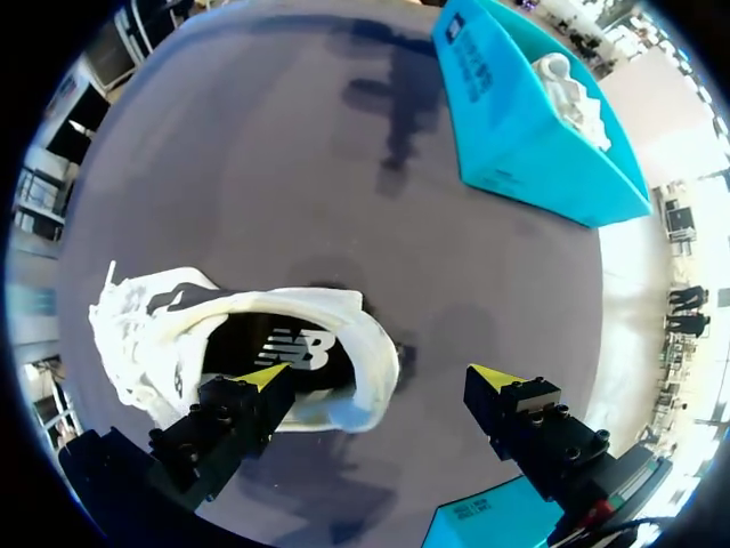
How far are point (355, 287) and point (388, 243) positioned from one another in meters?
0.049

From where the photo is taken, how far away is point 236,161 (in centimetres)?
18.6

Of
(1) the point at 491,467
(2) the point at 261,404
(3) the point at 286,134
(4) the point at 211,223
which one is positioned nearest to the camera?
(2) the point at 261,404

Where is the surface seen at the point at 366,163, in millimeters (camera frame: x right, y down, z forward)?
(-14, -114, 214)

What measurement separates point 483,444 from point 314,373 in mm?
229

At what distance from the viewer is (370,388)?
0.299 ft

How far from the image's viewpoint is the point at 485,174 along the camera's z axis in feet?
0.682

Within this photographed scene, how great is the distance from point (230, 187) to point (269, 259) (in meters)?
0.085

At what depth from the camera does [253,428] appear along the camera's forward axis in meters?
0.063

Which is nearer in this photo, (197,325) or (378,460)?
(197,325)

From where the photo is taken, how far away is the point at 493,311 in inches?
9.20

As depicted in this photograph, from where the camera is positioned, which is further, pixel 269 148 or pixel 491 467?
pixel 491 467

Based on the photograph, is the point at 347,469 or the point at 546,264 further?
the point at 546,264

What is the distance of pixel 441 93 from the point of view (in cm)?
24.5

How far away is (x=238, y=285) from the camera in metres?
0.182

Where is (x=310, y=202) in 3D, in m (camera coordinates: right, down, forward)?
(-0.063, -0.070, 0.201)

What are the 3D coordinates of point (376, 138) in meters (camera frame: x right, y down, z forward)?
(-0.004, -0.147, 0.219)

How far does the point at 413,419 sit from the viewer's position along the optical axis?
0.680 feet

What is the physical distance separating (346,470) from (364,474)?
0.80 inches

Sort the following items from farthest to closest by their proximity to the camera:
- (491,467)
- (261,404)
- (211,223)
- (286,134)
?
1. (491,467)
2. (286,134)
3. (211,223)
4. (261,404)

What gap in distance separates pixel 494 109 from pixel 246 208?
24.8 cm

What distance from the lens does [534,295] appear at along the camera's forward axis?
250 millimetres

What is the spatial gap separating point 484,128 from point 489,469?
16.13 inches
